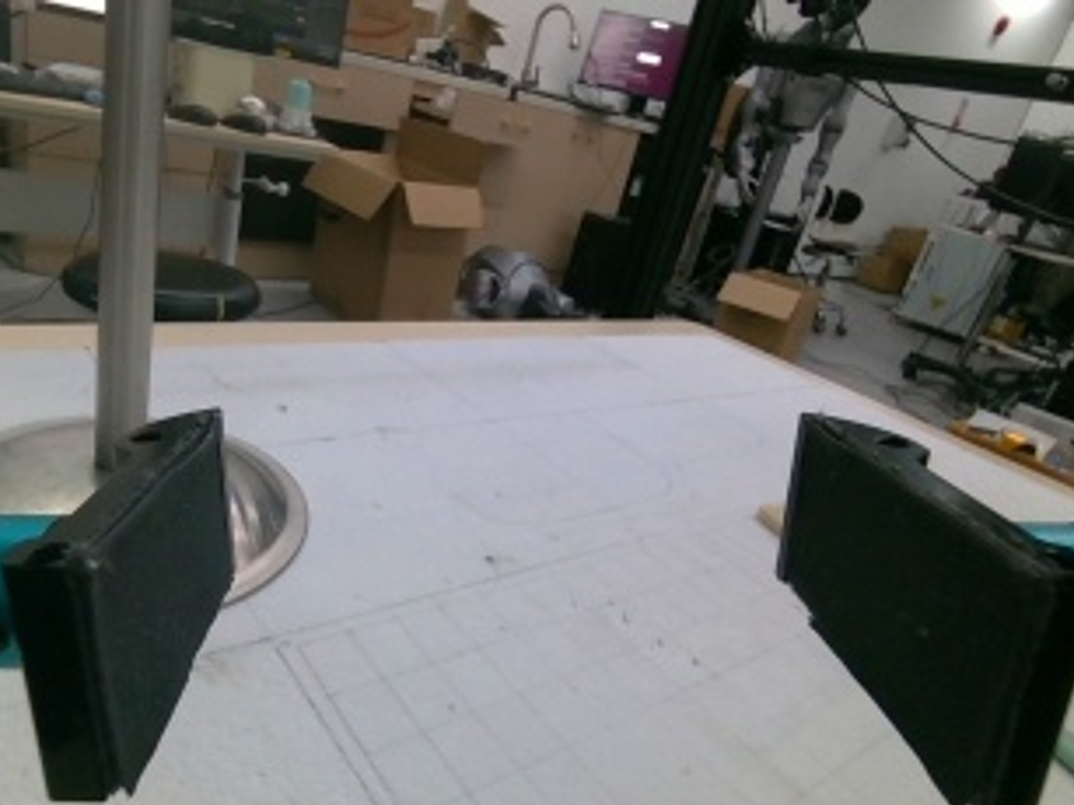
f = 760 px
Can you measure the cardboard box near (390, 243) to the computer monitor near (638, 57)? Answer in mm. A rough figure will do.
1969 millimetres
